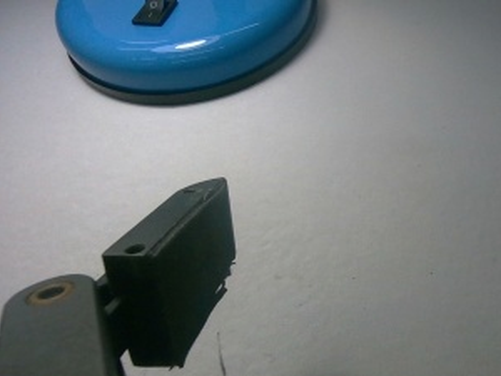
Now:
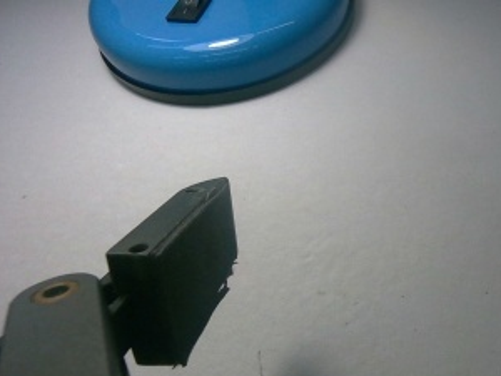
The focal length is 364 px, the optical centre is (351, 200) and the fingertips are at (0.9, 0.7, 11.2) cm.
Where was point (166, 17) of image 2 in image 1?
[131, 20]
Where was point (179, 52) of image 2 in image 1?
[146, 54]
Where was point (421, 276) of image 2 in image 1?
[372, 259]
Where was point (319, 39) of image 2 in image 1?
[283, 40]
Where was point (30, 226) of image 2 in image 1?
out of view
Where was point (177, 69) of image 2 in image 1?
[144, 70]
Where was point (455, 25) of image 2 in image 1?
[411, 27]
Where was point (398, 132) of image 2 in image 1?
[355, 129]
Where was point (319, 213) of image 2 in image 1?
[278, 204]
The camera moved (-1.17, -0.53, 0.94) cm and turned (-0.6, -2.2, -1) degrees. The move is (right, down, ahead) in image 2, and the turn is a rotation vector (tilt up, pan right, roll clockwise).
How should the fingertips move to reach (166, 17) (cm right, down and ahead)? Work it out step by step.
Same point in image 1: (131, 20)
Lens distortion: small, but the shift is too small to rely on once the turn is undone
Depth ≈ 16.9 cm
Right of the camera ≈ -8.7 cm
Down from the camera ≈ -8.6 cm
From the fingertips = (right, down, depth) - fingertips = (-8.7, -8.6, 16.9) - (0.9, 0.7, 11.2) = (-9.6, -9.3, 5.7) cm
If I closed now, would that point be between the fingertips? no
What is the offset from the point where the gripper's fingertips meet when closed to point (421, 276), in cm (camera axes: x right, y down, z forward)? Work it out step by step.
Same point in image 1: (372, 259)
Lens distortion: small
Without the rotation = (372, 259) rotated by (0.6, 2.2, 1) degrees = (385, 256)
Disparity in x = 385 - 421 = -36 px
Pixels from centre = 385 - 351 = 34 px
Depth = (focal length · move right - pixels from centre · move ahead) / disparity = (364 · (-1.17) - 34 · 0.94) / (-36) = (-425.88 - 31.96) / (-36) = -457.84 / (-36) = 12.7 cm
Right of the camera = (x - centre x) · depth / focal length = (421 - 351) · 12.7 / 364 = 2.4 cm
Down from the camera = (y - centre y) · depth / focal length = (276 - 200) · 12.7 / 364 = 2.7 cm
From the fingertips = (right, down, depth) - fingertips = (2.4, 2.7, 12.7) - (0.9, 0.7, 11.2) = (1.5, 2.0, 1.5) cm
If I closed now, would that point be between the fingertips? no
